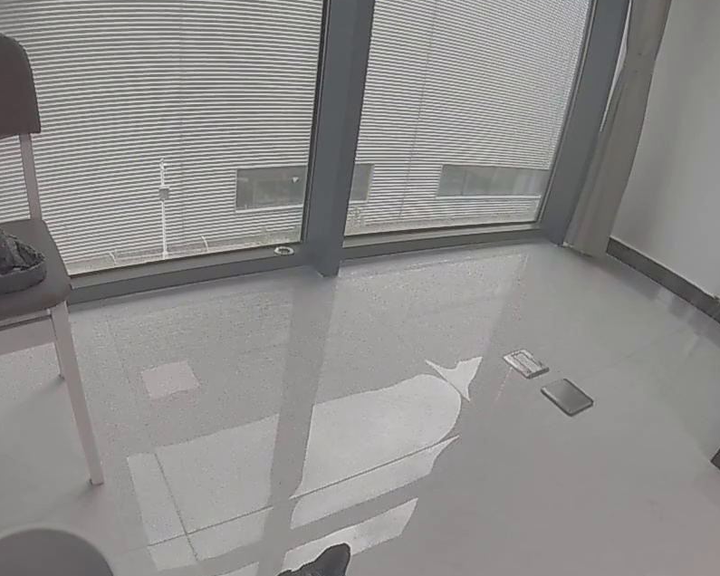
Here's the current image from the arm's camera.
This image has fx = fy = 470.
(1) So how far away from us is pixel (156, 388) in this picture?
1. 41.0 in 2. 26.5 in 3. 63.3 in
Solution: 1
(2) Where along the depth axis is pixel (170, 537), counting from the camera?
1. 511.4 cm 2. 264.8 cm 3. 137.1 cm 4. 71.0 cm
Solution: 4
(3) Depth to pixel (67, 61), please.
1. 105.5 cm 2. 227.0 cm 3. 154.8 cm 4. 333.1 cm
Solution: 1
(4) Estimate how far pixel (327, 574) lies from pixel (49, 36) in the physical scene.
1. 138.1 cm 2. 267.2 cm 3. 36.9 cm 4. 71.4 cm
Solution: 1
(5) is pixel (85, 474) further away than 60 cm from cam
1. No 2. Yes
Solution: 2
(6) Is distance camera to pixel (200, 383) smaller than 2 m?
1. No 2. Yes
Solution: 2
